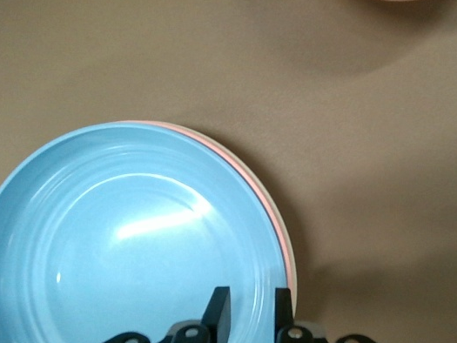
- The blue plate located at (125, 254) on the left side of the tool? Yes or no?
- yes
- Would the pink plate located at (253, 185) remain out ahead of the end effector after it moves 4 cm forward? Yes or no?
- no
- What depth would a depth sensor at the camera report for the blue plate located at (125, 254)? No need to be exact.
- 23 cm
